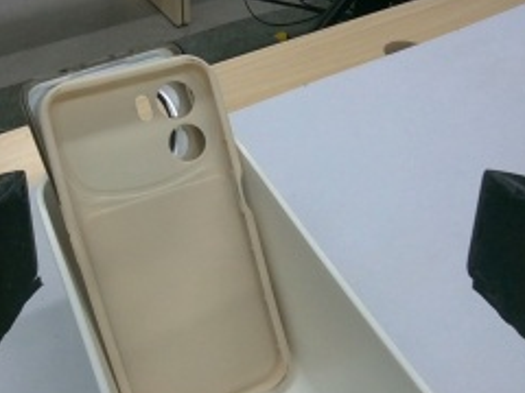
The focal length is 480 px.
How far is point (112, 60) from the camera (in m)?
0.225
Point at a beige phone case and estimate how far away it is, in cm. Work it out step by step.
Pixel: (134, 138)
Edges: (78, 266), (249, 214)
Apparent size = √((249 − 78)² + (266 − 214)²) = 179 px
True size ≈ 8.2 cm
Depth = focal length × true size / apparent size = 480 × 8.2 / 179 = 22.0 cm
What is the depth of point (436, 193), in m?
0.337
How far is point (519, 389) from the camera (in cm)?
23.9
